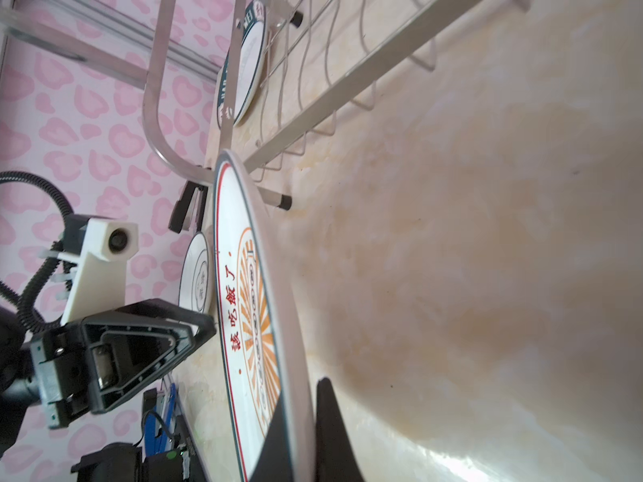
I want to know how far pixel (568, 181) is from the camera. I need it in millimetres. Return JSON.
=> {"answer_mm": 124}
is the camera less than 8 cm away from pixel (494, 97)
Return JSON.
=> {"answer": false}
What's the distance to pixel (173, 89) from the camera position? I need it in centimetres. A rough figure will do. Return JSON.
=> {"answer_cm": 67}
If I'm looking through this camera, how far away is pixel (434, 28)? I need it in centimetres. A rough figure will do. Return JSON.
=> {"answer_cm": 10}
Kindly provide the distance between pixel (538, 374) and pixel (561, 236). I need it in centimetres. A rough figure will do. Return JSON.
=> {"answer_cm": 6}
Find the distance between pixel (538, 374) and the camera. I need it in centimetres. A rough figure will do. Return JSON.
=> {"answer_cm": 12}
